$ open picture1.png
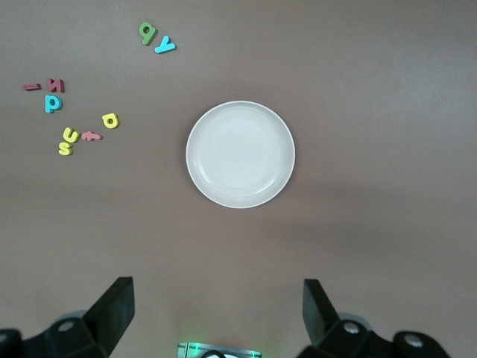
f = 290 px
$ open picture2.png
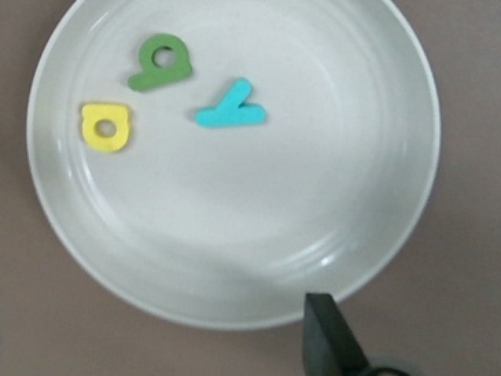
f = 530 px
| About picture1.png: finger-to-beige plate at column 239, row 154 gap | 39.5 cm |
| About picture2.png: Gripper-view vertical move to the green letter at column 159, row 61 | Up |
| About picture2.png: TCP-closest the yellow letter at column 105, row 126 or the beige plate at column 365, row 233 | The yellow letter |
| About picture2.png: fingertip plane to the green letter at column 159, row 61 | 11.4 cm |
